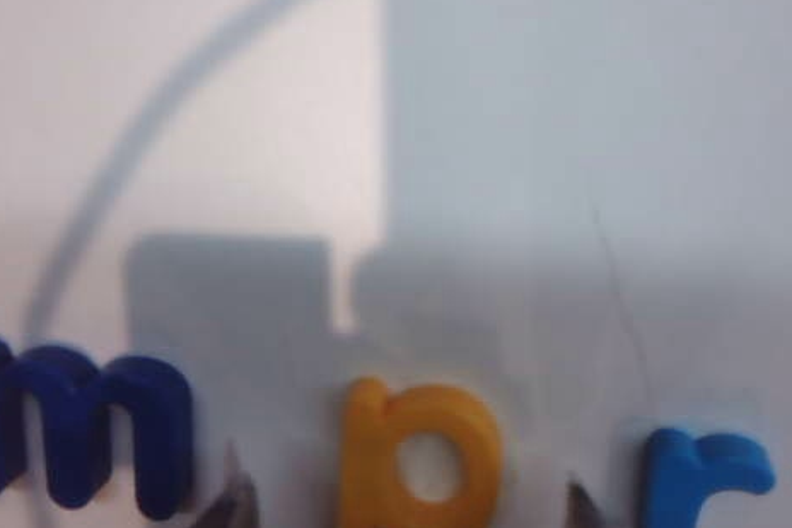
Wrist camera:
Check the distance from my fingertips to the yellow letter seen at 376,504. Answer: 1.7 centimetres
